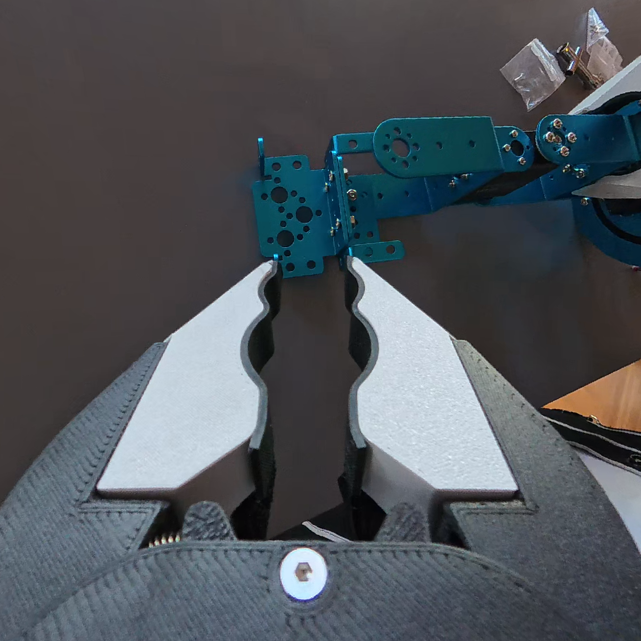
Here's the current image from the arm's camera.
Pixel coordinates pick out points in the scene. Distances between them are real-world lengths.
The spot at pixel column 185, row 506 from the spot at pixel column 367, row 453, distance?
Around 3.2 cm, point to point.

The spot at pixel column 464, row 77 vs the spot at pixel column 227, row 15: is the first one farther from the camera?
Yes

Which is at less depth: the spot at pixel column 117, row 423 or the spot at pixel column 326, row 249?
The spot at pixel column 117, row 423 is nearer the lens.

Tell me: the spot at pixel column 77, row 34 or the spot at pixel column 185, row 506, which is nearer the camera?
The spot at pixel column 185, row 506 is closer to the camera.

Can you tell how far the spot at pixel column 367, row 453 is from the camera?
Looks like 7.2 cm.

